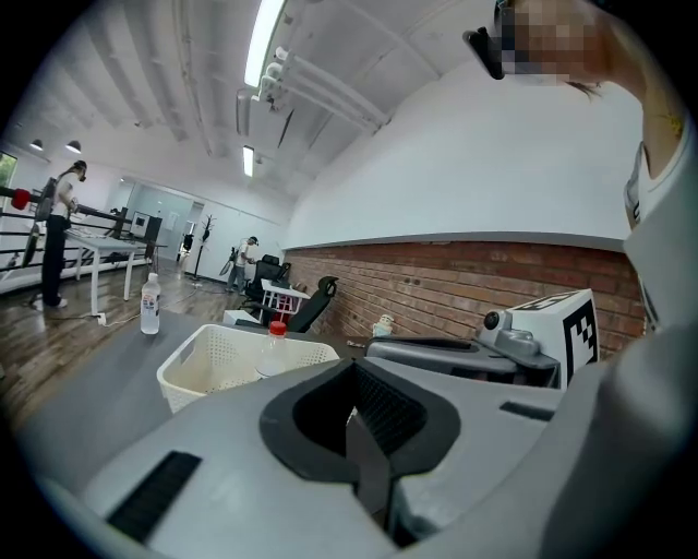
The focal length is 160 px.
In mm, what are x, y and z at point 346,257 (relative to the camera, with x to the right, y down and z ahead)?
(-36, -202, 1619)

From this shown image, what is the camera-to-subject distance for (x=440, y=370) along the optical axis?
94 mm

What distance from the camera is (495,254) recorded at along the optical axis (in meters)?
0.57

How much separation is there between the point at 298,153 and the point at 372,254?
292.9 centimetres

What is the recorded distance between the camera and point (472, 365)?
8.6 cm

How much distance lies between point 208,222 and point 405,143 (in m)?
4.96

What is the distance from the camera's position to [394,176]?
3.506 feet

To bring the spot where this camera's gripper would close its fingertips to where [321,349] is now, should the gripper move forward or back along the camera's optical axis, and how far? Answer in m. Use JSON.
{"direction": "forward", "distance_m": 0.365}

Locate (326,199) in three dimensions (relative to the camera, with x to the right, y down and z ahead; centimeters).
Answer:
(-33.3, -112.1, 222.3)

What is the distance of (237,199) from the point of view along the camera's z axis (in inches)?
152.76

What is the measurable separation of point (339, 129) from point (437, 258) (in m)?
2.44

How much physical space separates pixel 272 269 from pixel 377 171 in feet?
9.05

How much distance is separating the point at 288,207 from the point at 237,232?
65.71 inches

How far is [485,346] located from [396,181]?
1.18 m

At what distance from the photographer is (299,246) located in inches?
109.84

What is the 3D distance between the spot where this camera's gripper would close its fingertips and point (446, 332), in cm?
75.3

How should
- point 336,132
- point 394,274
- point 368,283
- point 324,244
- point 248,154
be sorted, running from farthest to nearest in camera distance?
point 248,154 → point 336,132 → point 324,244 → point 368,283 → point 394,274

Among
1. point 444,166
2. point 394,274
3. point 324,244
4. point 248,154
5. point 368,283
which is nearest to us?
point 444,166

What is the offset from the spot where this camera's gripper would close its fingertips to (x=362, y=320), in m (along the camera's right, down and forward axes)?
(0.085, 0.264, 1.082)

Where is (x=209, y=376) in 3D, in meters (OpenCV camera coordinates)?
(-0.374, 0.264, 0.323)

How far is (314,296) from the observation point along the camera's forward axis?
1.53 m

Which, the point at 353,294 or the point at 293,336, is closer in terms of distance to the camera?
the point at 293,336

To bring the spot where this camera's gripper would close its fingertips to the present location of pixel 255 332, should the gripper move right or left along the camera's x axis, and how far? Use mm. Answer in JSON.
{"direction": "left", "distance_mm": 439}

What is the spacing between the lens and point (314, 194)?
116.26 inches

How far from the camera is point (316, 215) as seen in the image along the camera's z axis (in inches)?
94.35

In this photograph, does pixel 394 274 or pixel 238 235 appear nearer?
pixel 394 274
